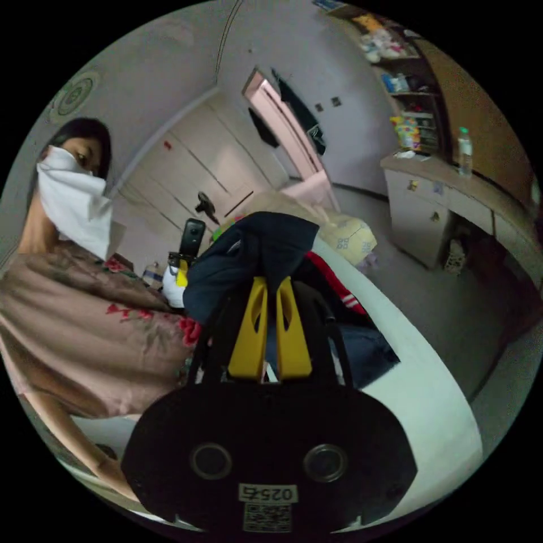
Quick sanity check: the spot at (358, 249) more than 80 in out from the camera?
no
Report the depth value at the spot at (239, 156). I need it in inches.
88.8
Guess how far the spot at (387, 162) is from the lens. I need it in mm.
605
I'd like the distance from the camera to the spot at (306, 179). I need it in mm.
2303
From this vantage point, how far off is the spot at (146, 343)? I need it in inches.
11.3
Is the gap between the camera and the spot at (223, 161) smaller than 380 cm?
yes
